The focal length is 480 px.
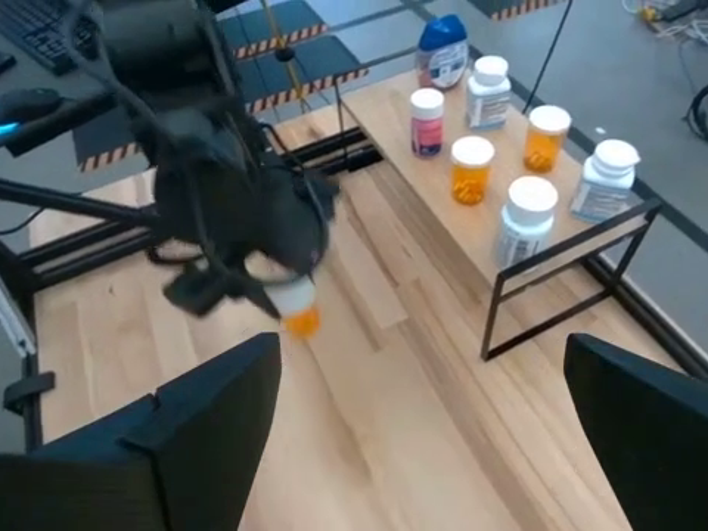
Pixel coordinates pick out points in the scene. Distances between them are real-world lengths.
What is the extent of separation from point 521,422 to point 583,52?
2514 millimetres

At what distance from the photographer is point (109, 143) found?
7.806ft

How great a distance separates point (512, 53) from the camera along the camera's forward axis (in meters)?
2.48

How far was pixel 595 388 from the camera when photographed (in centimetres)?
9.1

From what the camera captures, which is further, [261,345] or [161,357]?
[161,357]

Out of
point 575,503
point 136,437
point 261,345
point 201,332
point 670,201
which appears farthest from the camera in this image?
point 670,201

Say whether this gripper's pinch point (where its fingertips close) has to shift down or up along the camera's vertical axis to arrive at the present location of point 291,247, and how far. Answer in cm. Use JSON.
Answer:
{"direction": "up", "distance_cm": 3.4}

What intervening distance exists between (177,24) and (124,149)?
2270 millimetres

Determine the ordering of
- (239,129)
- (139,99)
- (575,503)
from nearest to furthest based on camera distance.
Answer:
(139,99), (239,129), (575,503)

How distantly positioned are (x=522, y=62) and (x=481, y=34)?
33.9 cm

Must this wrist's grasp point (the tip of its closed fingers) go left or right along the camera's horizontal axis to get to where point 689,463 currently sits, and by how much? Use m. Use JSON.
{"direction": "right", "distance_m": 0.032}

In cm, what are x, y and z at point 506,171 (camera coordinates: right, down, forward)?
(18.7, -11.5, 58.0)

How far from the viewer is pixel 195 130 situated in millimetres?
303

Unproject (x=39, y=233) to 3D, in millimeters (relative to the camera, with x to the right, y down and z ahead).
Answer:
(-506, -51, 804)

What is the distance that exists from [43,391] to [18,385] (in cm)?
3.2

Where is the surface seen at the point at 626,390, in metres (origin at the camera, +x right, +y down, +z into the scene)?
(0.048, 0.022, 0.081)

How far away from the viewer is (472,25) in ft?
8.77

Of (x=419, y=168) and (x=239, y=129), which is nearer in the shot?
(x=239, y=129)

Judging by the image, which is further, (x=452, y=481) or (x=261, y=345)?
(x=452, y=481)

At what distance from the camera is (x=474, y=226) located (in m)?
0.53

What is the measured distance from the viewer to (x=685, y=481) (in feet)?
0.22

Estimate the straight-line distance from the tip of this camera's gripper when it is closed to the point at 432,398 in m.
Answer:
0.49

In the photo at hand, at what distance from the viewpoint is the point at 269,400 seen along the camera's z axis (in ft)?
0.33

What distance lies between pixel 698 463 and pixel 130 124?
351 millimetres

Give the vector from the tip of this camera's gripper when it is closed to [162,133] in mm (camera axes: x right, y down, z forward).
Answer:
(-132, -99, 190)

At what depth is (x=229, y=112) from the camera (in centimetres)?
34.1

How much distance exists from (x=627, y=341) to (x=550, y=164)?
242mm
